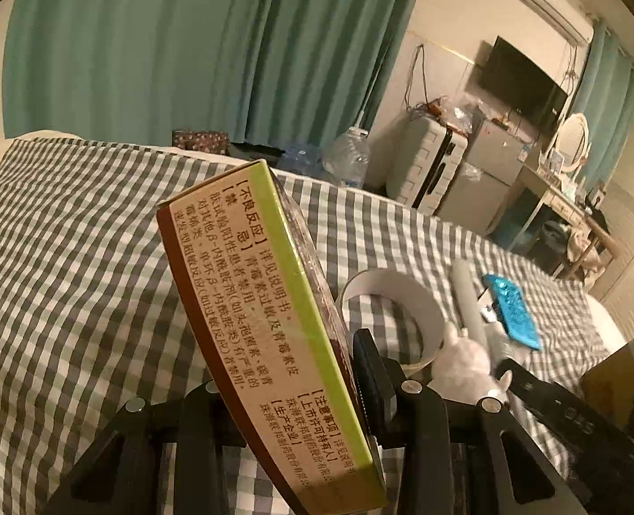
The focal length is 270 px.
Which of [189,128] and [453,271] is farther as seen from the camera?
[189,128]

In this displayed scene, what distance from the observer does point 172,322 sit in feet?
0.497

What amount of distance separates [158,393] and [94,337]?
0.195ft

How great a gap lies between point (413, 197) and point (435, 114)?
20.46 inches

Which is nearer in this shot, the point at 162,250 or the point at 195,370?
the point at 195,370

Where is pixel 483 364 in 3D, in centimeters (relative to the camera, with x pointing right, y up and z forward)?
(9.9, -6.2, 13.2)

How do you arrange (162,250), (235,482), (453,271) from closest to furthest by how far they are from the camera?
(235,482) → (162,250) → (453,271)

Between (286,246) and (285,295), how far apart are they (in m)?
0.010

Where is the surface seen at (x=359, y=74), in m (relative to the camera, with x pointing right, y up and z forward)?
(0.272, 1.164, 1.447)

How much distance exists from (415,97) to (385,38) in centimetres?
44.0

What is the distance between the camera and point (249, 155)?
1675 millimetres

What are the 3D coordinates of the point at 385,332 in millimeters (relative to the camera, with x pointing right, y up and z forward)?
(49, -54, 189)

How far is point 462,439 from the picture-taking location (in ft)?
0.201

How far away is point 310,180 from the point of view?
30.0 cm

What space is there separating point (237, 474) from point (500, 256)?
1.231ft

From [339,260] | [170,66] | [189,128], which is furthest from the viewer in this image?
[189,128]

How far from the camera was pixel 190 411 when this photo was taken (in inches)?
2.50

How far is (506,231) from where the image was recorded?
1.638 meters

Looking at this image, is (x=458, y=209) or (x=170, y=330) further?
(x=458, y=209)

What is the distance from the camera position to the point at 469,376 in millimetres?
124

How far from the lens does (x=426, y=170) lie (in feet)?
4.452

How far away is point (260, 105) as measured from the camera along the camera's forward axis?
62.83 inches

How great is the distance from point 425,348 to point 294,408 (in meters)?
0.152
